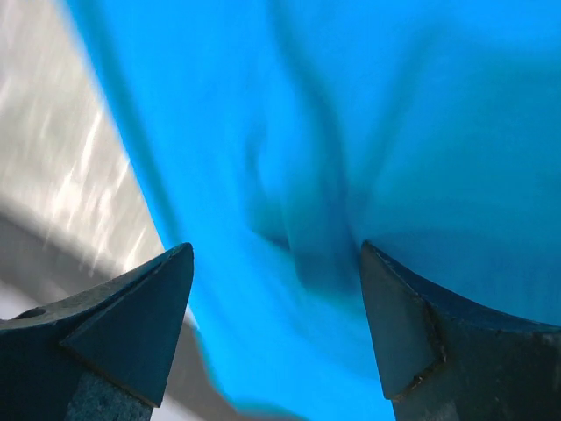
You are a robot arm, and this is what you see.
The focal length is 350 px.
[request] Quick one: depth of the surface at [306, 364]? Roughly is fine.
[reply] approximately 197 mm
[request] distance camera the surface at [382, 301]
Roughly is fine.
[reply] approximately 112 mm
[request] depth of the surface at [74, 46]
Roughly is fine.
[reply] approximately 176 mm
[request] Estimate how far from the lens the surface at [315, 158] is. Roughly is fine.
[reply] approximately 138 mm
[request] How long would a straight line from the surface at [359, 403] to the surface at [315, 158] be? Roughly is fine.
[reply] approximately 142 mm
[request] How far is the surface at [244, 156] located from the surface at [363, 40]? Roughly is fine.
[reply] approximately 68 mm
[request] How much extra depth does the surface at [359, 403] have over the surface at [244, 156]? Roughly is fine.
[reply] approximately 36 mm
[request] How far does the camera sit from the surface at [363, 40]? Roughly is fine.
[reply] approximately 114 mm
